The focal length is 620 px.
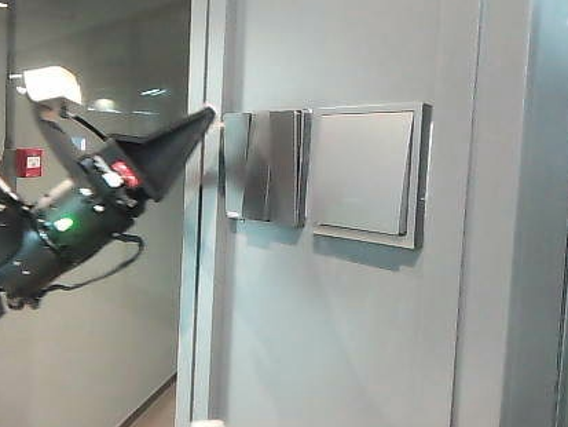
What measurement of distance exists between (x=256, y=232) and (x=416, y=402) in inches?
7.13

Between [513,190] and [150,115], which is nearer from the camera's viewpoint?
[513,190]

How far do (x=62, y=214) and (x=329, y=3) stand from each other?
0.790ft

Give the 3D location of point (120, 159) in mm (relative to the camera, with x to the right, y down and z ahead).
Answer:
(-116, -38, 436)

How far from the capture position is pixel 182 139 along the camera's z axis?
0.468 metres

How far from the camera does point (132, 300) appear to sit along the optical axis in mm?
2816

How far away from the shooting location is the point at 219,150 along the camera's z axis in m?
0.527

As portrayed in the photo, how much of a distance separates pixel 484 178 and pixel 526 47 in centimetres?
7.1

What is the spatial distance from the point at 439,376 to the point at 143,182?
0.770 feet

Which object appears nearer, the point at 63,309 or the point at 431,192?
the point at 431,192

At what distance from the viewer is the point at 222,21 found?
1.689 ft

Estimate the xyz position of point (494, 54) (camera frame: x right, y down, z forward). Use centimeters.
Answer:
(11.3, -8.6, 34.6)

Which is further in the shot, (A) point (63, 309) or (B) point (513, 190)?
(A) point (63, 309)

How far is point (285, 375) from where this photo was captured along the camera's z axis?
0.483 meters

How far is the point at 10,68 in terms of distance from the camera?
6.188ft

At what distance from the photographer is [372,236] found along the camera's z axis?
1.341ft

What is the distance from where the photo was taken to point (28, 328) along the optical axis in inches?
82.70

